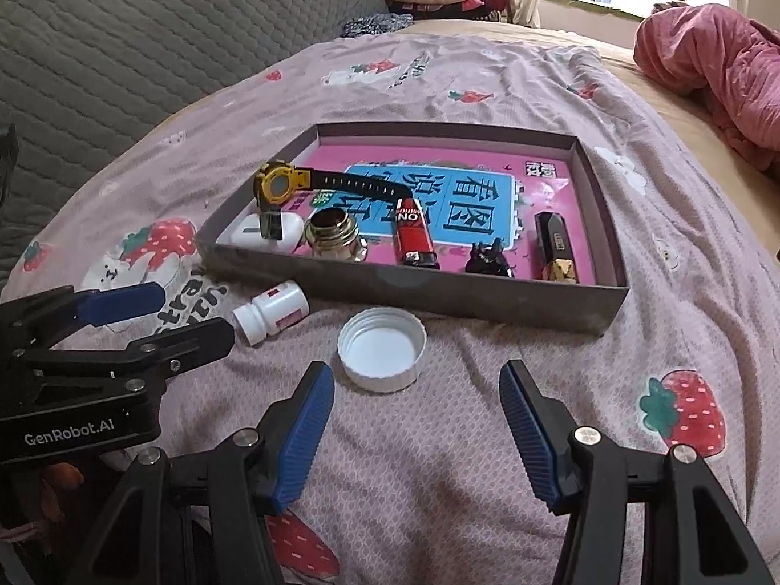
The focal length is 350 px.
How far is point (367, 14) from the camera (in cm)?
129.5
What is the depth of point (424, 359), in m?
0.193
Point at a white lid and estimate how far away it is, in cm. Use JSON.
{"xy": [382, 342], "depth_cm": 19.6}
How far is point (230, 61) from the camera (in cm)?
70.5
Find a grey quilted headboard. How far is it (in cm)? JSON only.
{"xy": [246, 10], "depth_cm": 69.1}
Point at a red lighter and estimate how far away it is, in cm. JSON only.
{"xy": [414, 242], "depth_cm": 23.6}
